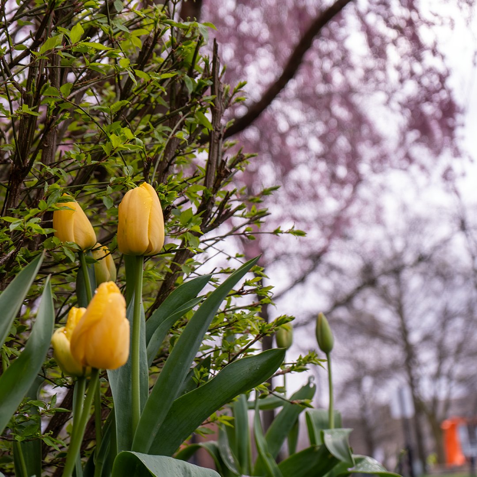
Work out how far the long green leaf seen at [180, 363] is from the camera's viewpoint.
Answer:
0.80 meters, roughly.
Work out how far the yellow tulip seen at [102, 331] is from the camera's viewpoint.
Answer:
0.64 meters, roughly.
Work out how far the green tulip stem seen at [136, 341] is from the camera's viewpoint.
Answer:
0.78 meters, roughly.
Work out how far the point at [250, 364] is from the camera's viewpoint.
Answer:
0.82 meters, roughly.
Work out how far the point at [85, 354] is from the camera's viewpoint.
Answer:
0.65 meters, roughly.
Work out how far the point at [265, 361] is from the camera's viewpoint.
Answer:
0.82 meters, roughly.
